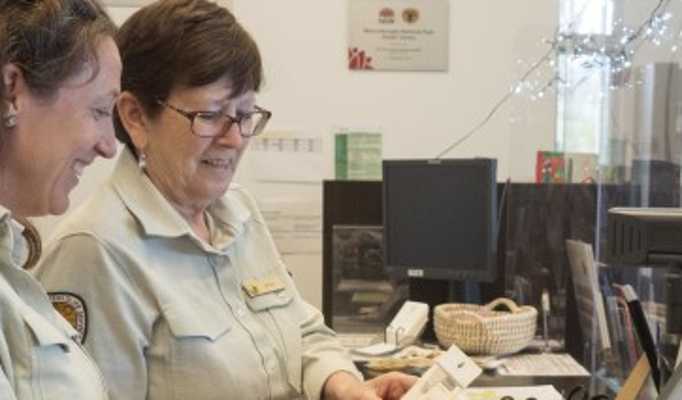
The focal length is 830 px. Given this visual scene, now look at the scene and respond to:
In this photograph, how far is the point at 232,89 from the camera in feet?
4.80

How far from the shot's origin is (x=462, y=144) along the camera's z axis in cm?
374

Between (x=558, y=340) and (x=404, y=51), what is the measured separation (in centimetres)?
160

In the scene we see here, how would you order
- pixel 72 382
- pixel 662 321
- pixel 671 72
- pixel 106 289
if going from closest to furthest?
pixel 72 382, pixel 106 289, pixel 662 321, pixel 671 72

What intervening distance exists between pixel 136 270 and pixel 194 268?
0.12 meters

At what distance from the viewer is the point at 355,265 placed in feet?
9.57

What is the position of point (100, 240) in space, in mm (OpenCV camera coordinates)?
(-365, 62, 1317)

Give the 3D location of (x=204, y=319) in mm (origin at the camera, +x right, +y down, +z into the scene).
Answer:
(-218, 193, 1370)

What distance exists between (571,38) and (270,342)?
214 centimetres

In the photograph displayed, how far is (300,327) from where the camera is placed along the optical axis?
162 centimetres

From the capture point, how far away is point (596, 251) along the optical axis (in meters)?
2.57

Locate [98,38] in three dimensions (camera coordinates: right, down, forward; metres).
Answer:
(-0.30, -0.20, 1.08)

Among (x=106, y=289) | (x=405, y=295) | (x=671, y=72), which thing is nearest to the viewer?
(x=106, y=289)

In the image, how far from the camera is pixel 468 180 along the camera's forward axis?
2.69m

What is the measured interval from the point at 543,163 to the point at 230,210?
6.32 feet

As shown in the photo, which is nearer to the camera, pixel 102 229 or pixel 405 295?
pixel 102 229

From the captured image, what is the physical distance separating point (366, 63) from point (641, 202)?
1.69 meters

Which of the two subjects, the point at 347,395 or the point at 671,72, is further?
the point at 671,72

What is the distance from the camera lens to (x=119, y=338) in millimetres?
1300

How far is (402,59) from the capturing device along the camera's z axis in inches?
146

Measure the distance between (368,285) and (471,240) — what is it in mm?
436

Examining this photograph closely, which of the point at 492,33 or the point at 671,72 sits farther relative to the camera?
the point at 492,33

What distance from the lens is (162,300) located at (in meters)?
1.33
